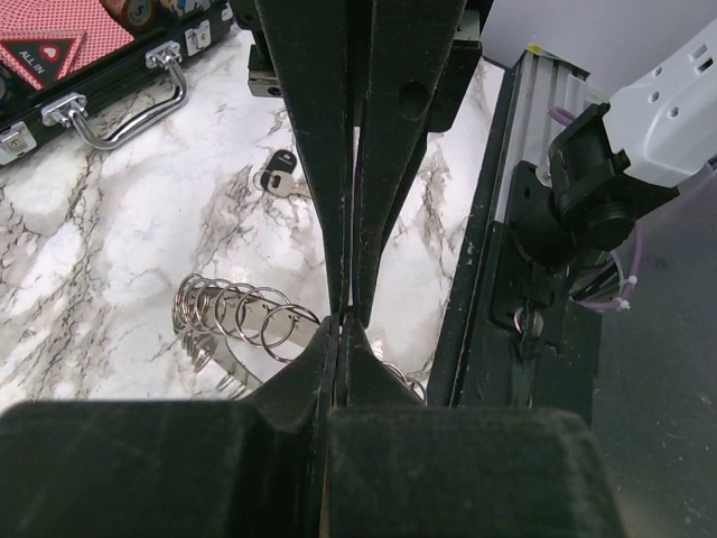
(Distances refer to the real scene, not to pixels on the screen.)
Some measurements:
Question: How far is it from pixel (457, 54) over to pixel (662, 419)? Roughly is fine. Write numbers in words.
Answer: sixteen inches

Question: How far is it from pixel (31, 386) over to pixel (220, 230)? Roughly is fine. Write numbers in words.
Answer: six inches

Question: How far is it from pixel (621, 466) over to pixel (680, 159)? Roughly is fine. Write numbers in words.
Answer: ten inches

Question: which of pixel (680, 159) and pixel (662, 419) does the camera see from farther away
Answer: pixel (662, 419)

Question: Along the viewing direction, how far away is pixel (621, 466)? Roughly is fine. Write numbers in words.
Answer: fourteen inches

